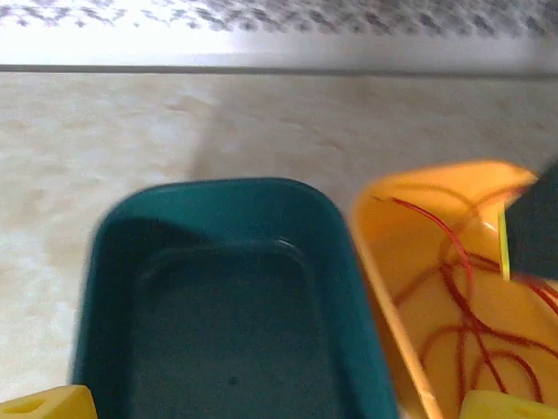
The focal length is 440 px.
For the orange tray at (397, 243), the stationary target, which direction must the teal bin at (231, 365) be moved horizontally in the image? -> Right.
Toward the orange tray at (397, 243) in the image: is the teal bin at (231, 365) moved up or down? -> Up.
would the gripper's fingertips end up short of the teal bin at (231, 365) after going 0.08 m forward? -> Yes.
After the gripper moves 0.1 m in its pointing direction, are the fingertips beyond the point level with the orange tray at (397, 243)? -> No.
